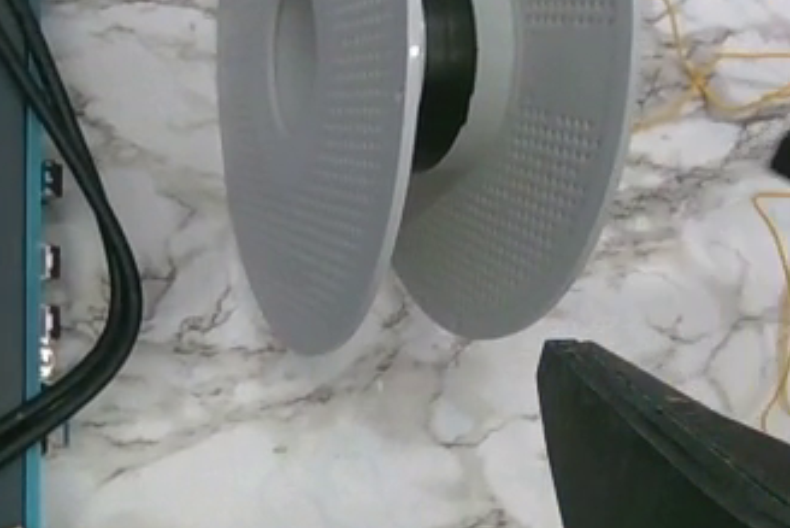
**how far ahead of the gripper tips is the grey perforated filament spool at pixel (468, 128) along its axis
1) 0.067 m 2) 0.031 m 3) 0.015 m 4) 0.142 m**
4)

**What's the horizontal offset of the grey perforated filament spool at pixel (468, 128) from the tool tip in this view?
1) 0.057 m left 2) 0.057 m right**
2)

